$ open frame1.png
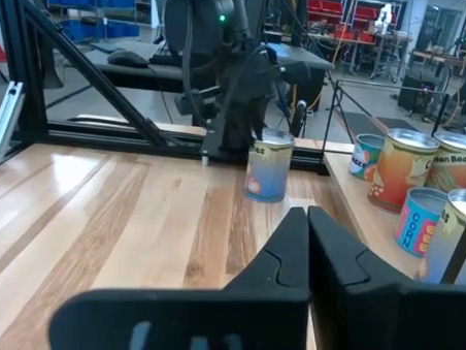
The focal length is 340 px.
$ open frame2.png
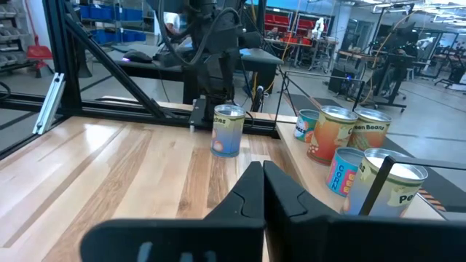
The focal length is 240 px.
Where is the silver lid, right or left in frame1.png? right
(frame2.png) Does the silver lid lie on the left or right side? right
